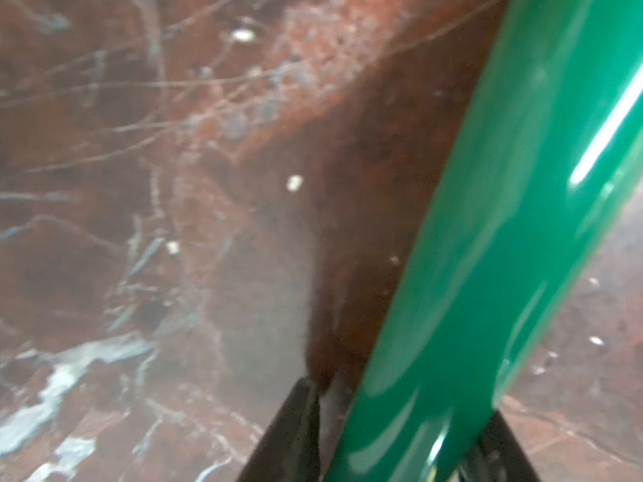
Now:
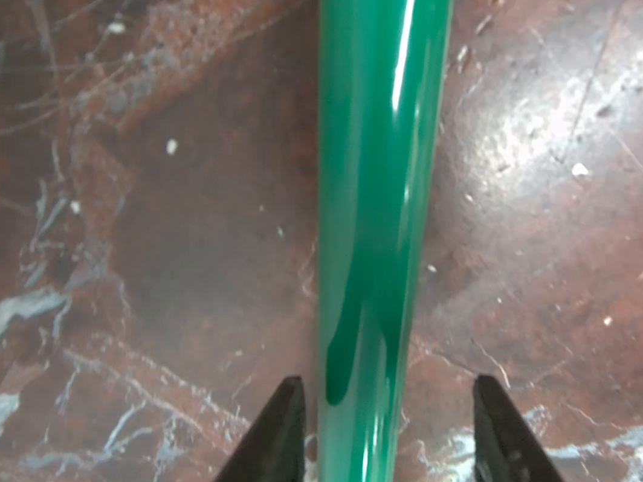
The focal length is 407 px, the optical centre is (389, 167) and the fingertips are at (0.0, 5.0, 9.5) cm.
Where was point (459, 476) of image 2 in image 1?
out of view
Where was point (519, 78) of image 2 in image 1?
out of view
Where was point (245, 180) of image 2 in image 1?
[378, 225]
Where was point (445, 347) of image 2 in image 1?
[593, 429]
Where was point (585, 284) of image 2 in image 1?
out of view
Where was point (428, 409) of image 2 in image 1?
out of view
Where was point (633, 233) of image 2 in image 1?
out of view
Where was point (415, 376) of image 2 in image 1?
[548, 457]
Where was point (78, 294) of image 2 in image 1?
[167, 342]
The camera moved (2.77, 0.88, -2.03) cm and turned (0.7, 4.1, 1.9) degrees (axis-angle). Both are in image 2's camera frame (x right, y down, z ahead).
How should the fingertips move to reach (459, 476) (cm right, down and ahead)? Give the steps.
In image 1: out of view, so can't triangulate
Estimated depth ≈ 14.7 cm
Right of the camera ≈ 2.5 cm
Down from the camera ≈ 10.5 cm
Offset = (right, down, depth) - fingertips = (2.5, 10.5, 14.7) - (0.0, 5.0, 9.5) = (2.5, 5.5, 5.2) cm
Between the fingers? no
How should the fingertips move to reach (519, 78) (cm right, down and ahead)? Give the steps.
In image 1: out of view, so can't triangulate
Estimated depth ≈ 9.1 cm
Right of the camera = (x - centre x) * depth / focal length = (519 - 389) * 9.1 / 407 = 2.9 cm
Down from the camera = (y - centre y) * depth / focal length = (78 - 167) * 9.1 / 407 = -2.0 cm
Offset = (right, down, depth) - fingertips = (2.9, -2.0, 9.1) - (0.0, 5.0, 9.5) = (2.9, -7.0, -0.4) cm
Between the fingers? no
